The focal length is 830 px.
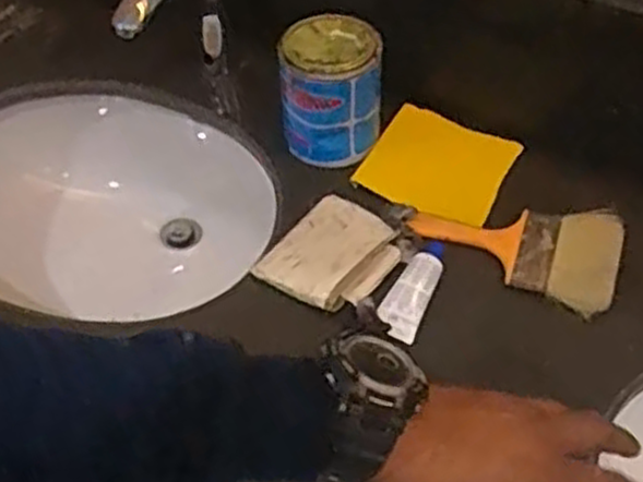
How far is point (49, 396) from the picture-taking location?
1.153ft

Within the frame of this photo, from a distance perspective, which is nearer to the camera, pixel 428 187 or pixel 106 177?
pixel 428 187

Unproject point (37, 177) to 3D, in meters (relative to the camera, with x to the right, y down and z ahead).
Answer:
(-0.369, -0.083, 1.079)

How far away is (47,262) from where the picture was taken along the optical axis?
1088 millimetres

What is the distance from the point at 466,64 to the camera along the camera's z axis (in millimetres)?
955

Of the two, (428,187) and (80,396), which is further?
(428,187)

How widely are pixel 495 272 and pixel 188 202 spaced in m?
0.48

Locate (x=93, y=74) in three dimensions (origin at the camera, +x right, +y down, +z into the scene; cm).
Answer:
(-30.1, -22.0, 109.8)

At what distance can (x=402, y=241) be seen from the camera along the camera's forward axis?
841 millimetres

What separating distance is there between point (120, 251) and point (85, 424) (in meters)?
0.78

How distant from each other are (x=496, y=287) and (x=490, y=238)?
5.9cm

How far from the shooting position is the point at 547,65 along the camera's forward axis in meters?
0.92

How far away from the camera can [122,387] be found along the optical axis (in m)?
0.36

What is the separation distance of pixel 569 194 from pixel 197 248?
1.660 feet

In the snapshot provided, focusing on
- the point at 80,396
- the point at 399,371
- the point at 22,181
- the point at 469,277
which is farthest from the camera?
the point at 22,181

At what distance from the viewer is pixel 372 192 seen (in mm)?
919

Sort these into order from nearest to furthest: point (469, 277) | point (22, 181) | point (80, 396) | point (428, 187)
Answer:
point (80, 396)
point (469, 277)
point (428, 187)
point (22, 181)

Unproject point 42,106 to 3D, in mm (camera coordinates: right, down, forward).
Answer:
(-358, -173, 1066)

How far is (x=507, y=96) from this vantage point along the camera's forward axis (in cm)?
94.2

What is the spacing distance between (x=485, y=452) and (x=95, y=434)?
0.594 ft

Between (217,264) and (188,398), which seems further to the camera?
(217,264)

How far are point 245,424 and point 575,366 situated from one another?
0.46 meters

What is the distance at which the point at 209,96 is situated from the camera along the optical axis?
1084mm
